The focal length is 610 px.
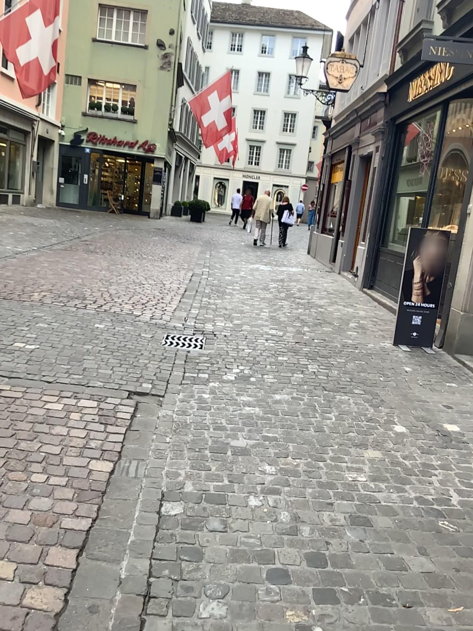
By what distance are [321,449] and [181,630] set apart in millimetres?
1653

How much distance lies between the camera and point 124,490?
2.74 m

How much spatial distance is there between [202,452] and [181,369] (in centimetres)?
143

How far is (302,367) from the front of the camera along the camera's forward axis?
4.92m

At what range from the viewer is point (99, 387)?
13.1 ft

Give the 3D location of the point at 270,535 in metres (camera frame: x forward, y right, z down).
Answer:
(2.50, 0.14, 0.90)

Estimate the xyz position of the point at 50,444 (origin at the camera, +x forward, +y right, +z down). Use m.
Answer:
(3.07, -0.93, 0.65)

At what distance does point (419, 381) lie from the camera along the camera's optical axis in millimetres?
4820

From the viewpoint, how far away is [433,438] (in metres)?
3.73

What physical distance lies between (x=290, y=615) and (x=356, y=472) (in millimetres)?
1240

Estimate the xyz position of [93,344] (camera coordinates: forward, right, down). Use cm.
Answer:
(488, -115, 23)

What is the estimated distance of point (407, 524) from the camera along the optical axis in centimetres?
270

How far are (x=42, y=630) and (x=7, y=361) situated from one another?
2.62 m

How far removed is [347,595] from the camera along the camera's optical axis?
7.06 feet

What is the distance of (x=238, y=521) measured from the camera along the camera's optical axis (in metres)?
2.60

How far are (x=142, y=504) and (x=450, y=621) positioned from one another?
1289 mm

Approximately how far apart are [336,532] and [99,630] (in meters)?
1.09

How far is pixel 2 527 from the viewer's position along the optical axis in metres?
2.31
